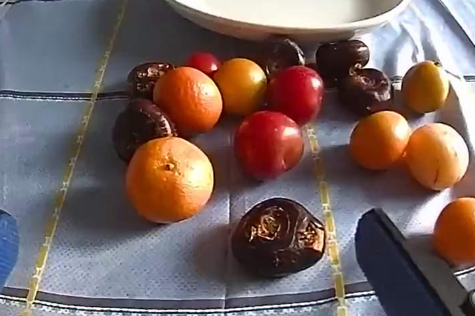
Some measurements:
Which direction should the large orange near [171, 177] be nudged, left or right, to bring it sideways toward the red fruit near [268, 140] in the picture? Right.
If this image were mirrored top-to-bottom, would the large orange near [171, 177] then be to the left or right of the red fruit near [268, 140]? Left.
